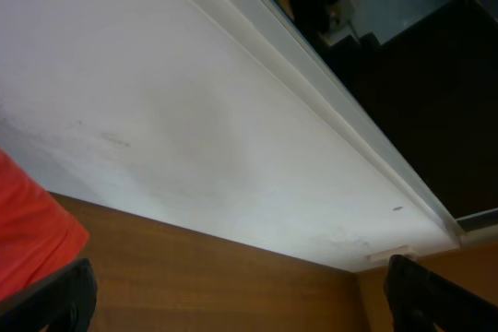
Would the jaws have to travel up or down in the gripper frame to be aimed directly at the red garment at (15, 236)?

down

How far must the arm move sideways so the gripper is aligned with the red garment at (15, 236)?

20 cm to the left

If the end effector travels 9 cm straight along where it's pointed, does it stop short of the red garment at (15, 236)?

yes

